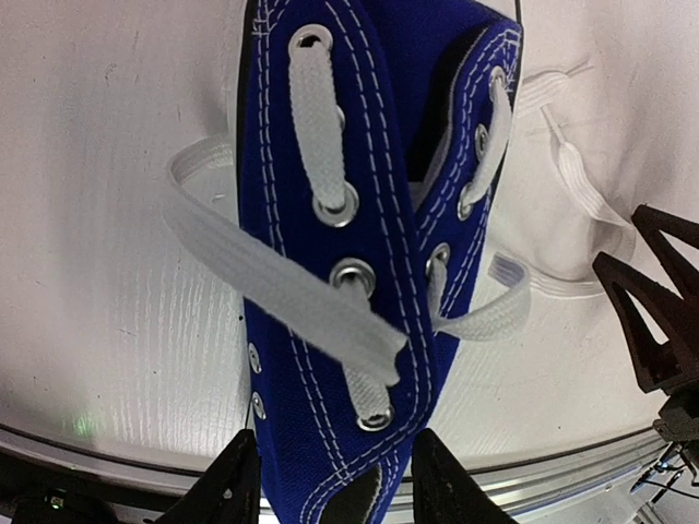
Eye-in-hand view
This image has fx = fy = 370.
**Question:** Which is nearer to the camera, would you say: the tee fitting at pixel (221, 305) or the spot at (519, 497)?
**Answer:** The camera can't see the tee fitting from here.

**Question:** quick check: the shoe at pixel (328, 218) or the spot at (493, 468) closer to cam?
**Answer:** The nearer one is the shoe at pixel (328, 218).

